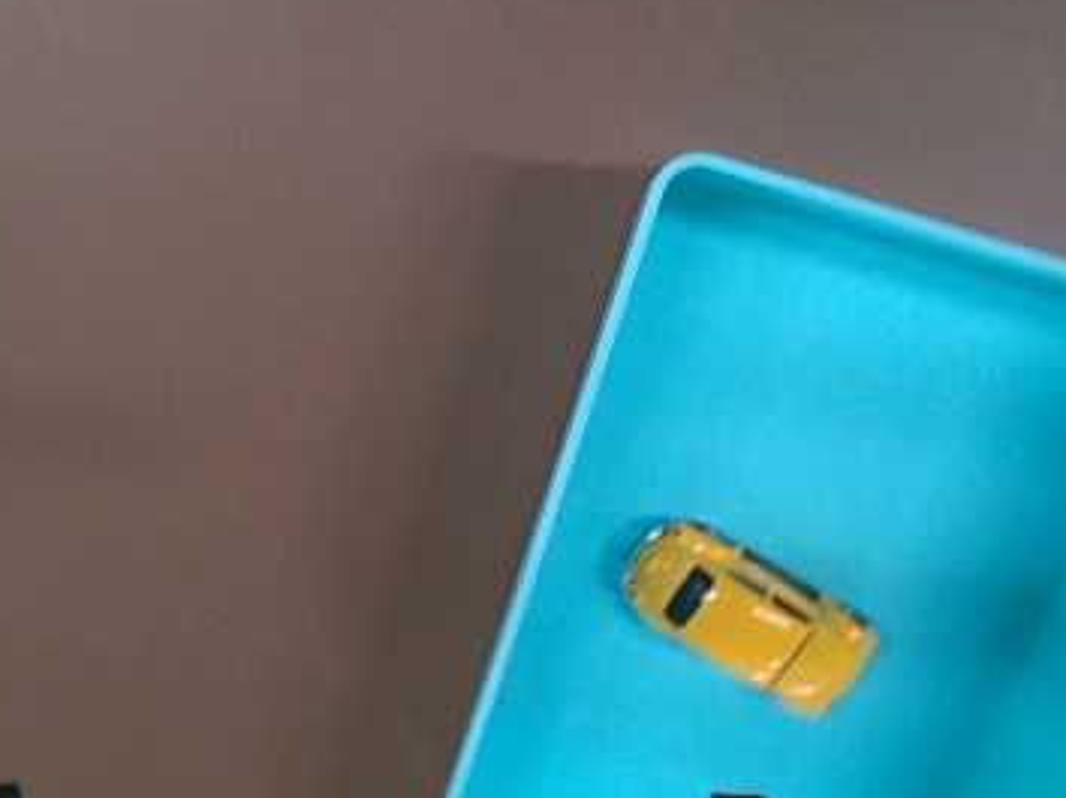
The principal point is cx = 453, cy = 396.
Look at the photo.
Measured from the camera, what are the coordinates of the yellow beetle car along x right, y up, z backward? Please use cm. (11.8, -8.9, -46.7)
